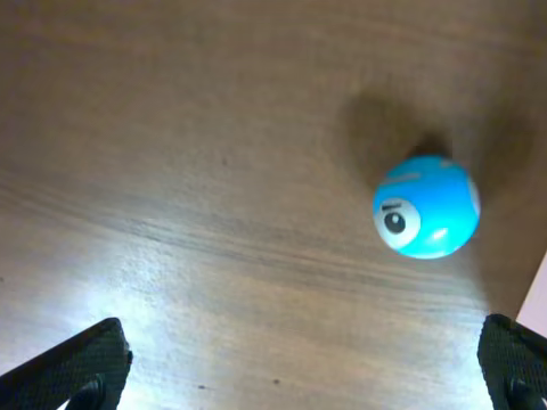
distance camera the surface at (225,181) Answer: 27.4cm
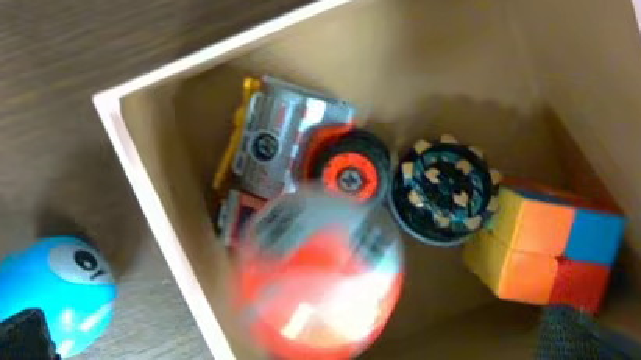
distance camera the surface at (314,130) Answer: 22.0cm
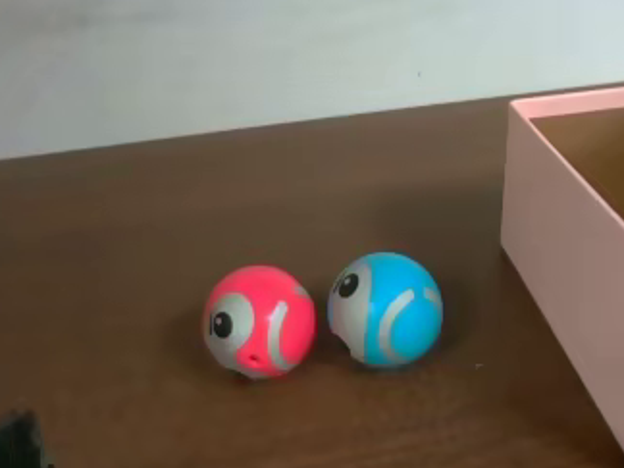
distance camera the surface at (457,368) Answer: 33.0cm
